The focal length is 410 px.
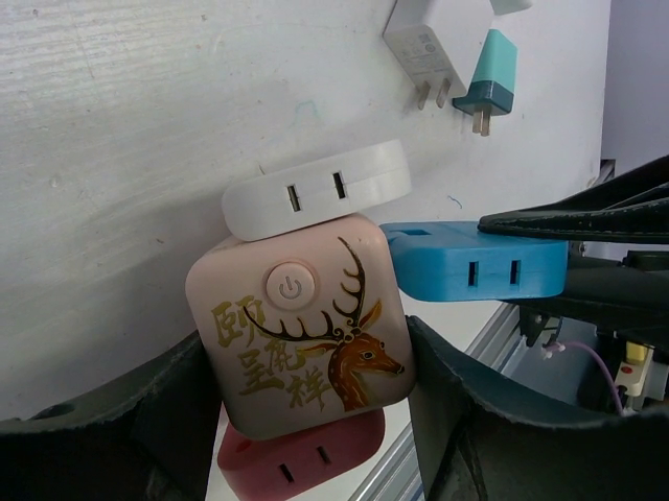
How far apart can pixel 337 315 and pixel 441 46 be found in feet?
0.518

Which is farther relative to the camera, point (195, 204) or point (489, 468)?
point (195, 204)

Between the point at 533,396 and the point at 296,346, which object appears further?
the point at 296,346

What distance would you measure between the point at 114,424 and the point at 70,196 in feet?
0.264

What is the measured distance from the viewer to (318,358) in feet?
0.367

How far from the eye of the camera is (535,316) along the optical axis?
0.433m

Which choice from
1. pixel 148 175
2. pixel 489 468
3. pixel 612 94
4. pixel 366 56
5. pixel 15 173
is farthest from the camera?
pixel 612 94

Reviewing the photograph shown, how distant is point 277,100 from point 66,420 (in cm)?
13.7

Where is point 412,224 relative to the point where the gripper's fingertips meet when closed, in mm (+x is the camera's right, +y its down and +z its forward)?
(35, -35, 8)

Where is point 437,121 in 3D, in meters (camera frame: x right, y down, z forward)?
(0.061, -0.085, 0.259)

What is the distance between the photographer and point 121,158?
0.127 meters

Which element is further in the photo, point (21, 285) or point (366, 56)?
point (366, 56)

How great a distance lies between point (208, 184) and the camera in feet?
0.494

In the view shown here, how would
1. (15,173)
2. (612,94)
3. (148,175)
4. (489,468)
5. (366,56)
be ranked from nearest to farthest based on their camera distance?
(489,468)
(15,173)
(148,175)
(366,56)
(612,94)

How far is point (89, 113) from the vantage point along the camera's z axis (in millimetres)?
119

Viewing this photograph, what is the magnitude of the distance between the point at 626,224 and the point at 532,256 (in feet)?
0.087

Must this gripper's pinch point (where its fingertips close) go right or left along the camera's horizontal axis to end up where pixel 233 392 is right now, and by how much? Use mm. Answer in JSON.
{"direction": "left", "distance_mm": 22}

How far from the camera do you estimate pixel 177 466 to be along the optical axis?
92 mm

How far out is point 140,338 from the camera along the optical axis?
0.140m

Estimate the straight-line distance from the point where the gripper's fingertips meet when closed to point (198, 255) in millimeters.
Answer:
51

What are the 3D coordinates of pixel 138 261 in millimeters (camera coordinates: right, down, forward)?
(-68, 3, 136)

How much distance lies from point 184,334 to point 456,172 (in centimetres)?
21.3

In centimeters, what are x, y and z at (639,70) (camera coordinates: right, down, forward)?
(42.5, -26.2, 57.5)

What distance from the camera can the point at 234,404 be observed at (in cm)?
11.3

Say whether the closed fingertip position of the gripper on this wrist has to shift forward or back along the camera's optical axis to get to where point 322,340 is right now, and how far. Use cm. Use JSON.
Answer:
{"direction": "back", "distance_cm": 3.7}

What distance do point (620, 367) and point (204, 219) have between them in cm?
84.2

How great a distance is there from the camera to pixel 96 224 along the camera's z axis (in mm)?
125
